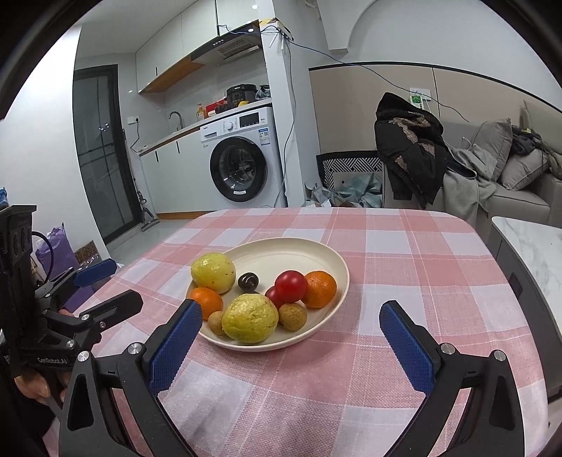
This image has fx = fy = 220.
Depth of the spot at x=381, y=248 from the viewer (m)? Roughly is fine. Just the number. 0.33
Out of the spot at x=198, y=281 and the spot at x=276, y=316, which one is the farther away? spot at x=198, y=281
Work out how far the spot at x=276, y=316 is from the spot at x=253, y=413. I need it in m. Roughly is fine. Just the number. 0.09
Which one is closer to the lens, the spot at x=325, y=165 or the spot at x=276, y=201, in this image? spot at x=276, y=201
